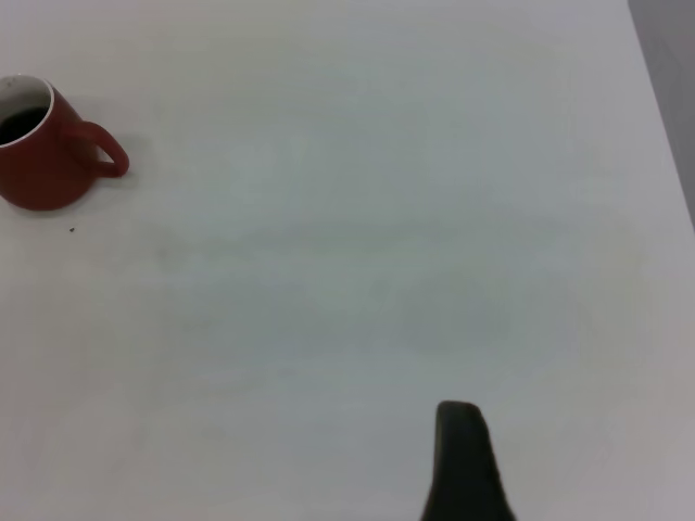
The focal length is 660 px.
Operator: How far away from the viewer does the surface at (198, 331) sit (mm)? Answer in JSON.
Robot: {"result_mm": 516}
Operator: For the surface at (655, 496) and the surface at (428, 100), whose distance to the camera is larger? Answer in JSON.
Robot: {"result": "surface at (428, 100)"}
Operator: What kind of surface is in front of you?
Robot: It is a plain, pale, whitish flat surface.
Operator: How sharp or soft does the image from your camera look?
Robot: The image is a bit soft, with little fine detail visible.
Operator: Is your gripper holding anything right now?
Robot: No, nothing appears to be held by the gripper.
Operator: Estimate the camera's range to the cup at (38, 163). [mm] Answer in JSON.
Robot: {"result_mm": 528}
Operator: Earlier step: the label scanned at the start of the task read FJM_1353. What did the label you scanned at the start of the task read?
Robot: FJM_1353
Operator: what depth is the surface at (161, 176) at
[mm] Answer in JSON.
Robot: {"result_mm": 588}
